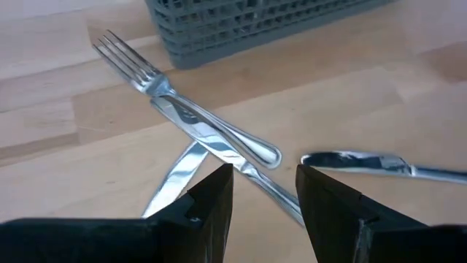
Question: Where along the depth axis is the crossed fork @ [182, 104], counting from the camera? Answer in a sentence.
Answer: It's about 22.0 cm away.

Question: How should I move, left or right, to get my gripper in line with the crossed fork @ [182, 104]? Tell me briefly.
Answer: My answer: left.

